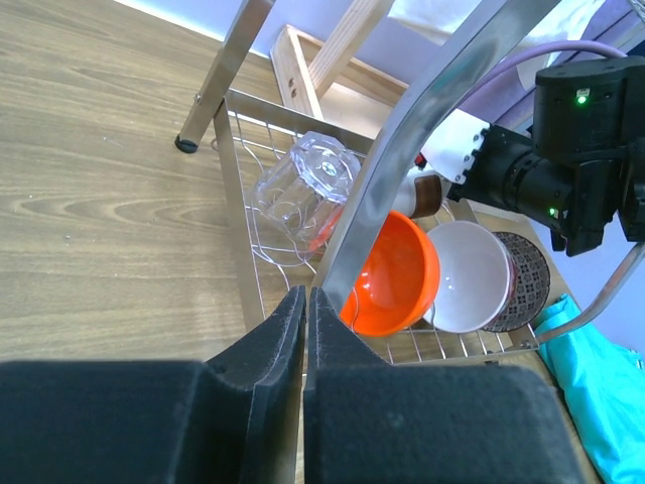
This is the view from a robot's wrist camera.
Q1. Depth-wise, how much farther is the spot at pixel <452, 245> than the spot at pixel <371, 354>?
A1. About 32.6 cm.

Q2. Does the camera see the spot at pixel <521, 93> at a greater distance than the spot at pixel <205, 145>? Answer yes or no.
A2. Yes.

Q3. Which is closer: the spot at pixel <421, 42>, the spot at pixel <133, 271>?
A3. The spot at pixel <133, 271>.

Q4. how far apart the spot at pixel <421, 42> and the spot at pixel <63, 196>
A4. About 61.5 cm.

